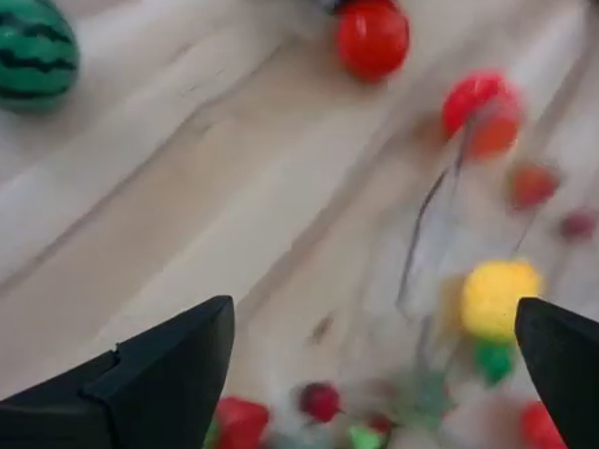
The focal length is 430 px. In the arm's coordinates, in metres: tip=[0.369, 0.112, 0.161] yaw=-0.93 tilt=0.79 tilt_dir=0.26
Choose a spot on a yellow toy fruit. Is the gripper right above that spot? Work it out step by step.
Yellow toy fruit: at (504, 281)
Spot straight below the gripper: (263, 365)
Error right in the image: about 0.144 m
Error up in the image: about 0.052 m
Image right, in the arm's axes = (cos(yaw), sin(yaw)) = (cos(-0.93), sin(-0.93)) = (0.598, -0.802)
Image up, in the arm's axes = (-sin(yaw), cos(yaw)) = (0.802, 0.598)
Move = error right * image right + error up * image up = 0.144 * (0.598, -0.802) + 0.052 * (0.802, 0.598) = (0.128, -0.084) m
New position = tip + move = (0.369, 0.112) + (0.128, -0.084) = (0.497, 0.028) m
Distance to move = sqrt(0.128^2 + (-0.084)^2) = 0.153 m
Lined up (within 0.02 m)? 0.153 >= 0.02, so no
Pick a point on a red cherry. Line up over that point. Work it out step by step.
Red cherry: at (321, 396)
Spot straight below the gripper: (263, 365)
Error right in the image: about 0.032 m
Error up in the image: about -0.016 m
Image right, in the arm's axes = (cos(yaw), sin(yaw)) = (cos(-0.93), sin(-0.93)) = (0.598, -0.802)
Image up, in the arm's axes = (-sin(yaw), cos(yaw)) = (0.802, 0.598)
Move = error right * image right + error up * image up = 0.032 * (0.598, -0.802) + (-0.016) * (0.802, 0.598) = (0.006, -0.035) m
New position = tip + move = (0.369, 0.112) + (0.006, -0.035) = (0.375, 0.077) m
Distance to move = sqrt(0.006^2 + (-0.035)^2) = 0.036 m
Lined up to begin with (within 0.02 m)? 0.036 >= 0.02, so no
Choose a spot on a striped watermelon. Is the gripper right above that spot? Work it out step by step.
Striped watermelon: at (0, 36)
Spot straight below the gripper: (263, 365)
Error right in the image: about -0.137 m
Error up in the image: about 0.132 m
Image right, in the arm's axes = (cos(yaw), sin(yaw)) = (cos(-0.93), sin(-0.93)) = (0.598, -0.802)
Image up, in the arm's axes = (-sin(yaw), cos(yaw)) = (0.802, 0.598)
Move = error right * image right + error up * image up = -0.137 * (0.598, -0.802) + 0.132 * (0.802, 0.598) = (0.024, 0.189) m
New position = tip + move = (0.369, 0.112) + (0.024, 0.189) = (0.393, 0.301) m
Distance to move = sqrt(0.024^2 + 0.189^2) = 0.191 m
Lined up (within 0.02 m)? 0.191 >= 0.02, so no
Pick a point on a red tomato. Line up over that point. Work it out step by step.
Red tomato: at (375, 22)
Spot straight below the gripper: (263, 365)
Error right in the image: about 0.052 m
Error up in the image: about 0.218 m
Image right, in the arm's axes = (cos(yaw), sin(yaw)) = (cos(-0.93), sin(-0.93)) = (0.598, -0.802)
Image up, in the arm's axes = (-sin(yaw), cos(yaw)) = (0.802, 0.598)
Move = error right * image right + error up * image up = 0.052 * (0.598, -0.802) + 0.218 * (0.802, 0.598) = (0.206, 0.089) m
New position = tip + move = (0.369, 0.112) + (0.206, 0.089) = (0.575, 0.201) m
Distance to move = sqrt(0.206^2 + 0.089^2) = 0.224 m
Lined up to begin with (within 0.02 m)? 0.224 >= 0.02, so no
